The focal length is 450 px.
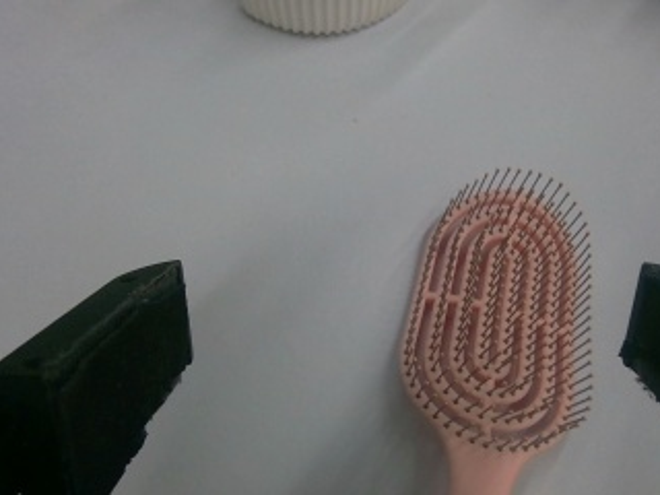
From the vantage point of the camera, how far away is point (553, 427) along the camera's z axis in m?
0.16

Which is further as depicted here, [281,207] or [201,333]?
[281,207]

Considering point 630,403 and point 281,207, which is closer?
point 630,403

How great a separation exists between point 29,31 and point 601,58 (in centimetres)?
38.9

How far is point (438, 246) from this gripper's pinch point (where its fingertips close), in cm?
10.5

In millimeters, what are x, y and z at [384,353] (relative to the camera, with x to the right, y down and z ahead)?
(24, 47, 195)

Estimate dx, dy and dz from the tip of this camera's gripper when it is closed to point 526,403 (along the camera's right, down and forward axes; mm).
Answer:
(58, 54, 57)

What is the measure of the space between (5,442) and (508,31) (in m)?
0.35

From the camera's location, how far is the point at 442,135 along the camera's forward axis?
0.853ft

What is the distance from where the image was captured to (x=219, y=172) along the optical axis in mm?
249

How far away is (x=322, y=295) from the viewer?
0.689 ft

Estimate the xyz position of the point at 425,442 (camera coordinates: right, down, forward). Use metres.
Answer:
(0.038, 0.078, 0.176)

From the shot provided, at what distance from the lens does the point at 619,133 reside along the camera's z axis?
0.26 meters

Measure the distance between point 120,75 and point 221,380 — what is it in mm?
210

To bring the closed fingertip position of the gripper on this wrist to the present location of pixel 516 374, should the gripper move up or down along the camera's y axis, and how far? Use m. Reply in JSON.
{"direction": "down", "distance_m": 0.044}

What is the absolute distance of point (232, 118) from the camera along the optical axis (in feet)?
0.89

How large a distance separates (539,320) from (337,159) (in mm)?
135

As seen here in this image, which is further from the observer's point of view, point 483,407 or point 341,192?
point 341,192

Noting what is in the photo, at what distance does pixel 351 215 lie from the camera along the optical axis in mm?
232

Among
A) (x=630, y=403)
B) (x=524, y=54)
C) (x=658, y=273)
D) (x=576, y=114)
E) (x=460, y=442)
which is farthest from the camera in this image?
(x=524, y=54)

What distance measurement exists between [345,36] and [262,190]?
0.14 meters

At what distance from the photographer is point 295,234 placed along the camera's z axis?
0.23 metres

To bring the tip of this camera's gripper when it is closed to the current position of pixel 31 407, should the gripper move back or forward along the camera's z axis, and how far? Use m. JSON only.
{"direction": "back", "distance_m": 0.054}

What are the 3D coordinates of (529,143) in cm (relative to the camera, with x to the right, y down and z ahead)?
(11.8, -6.2, 25.5)

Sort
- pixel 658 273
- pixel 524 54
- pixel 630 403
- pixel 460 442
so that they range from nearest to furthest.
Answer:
pixel 658 273 < pixel 460 442 < pixel 630 403 < pixel 524 54

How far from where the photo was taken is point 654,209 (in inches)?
9.00

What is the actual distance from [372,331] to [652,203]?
173 mm
